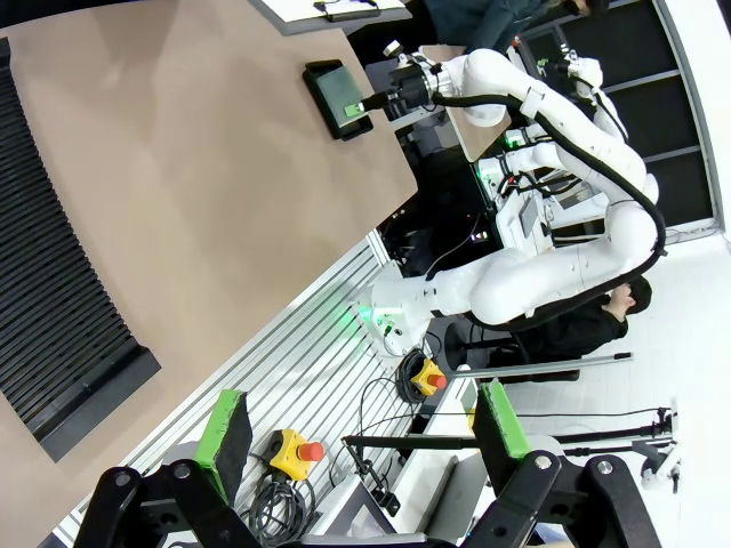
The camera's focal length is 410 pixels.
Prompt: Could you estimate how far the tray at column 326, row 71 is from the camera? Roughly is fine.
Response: Approximately 0.85 m.

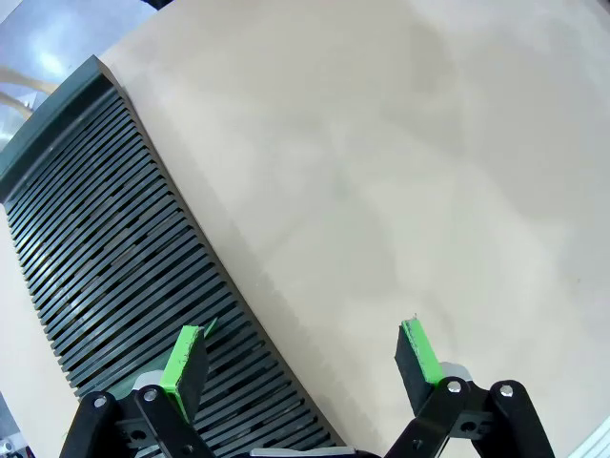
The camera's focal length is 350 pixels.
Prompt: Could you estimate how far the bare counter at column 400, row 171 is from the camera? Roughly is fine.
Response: Approximately 0.25 m.

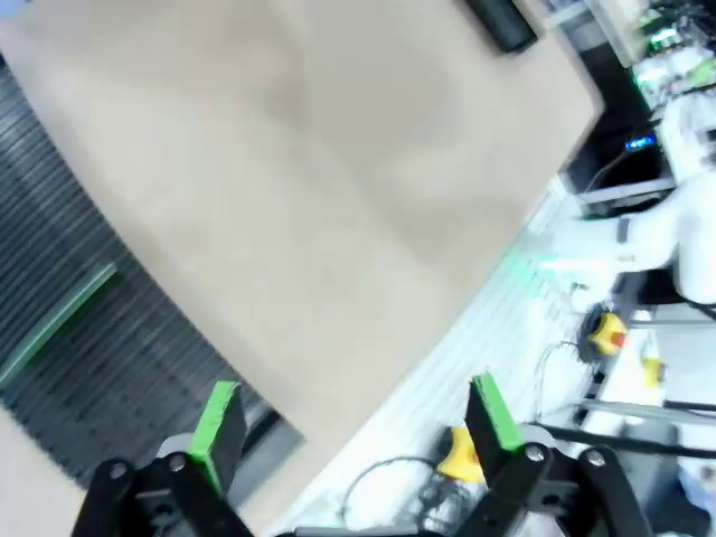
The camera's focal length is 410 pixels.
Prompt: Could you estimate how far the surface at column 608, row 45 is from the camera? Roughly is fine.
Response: Approximately 1.66 m.

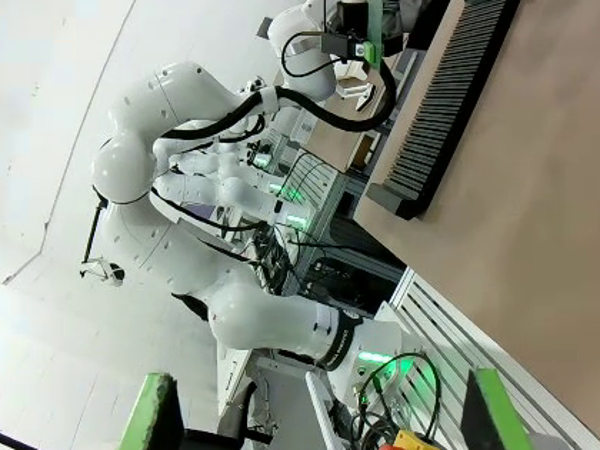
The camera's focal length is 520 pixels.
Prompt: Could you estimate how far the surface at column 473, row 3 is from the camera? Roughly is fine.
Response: Approximately 0.89 m.

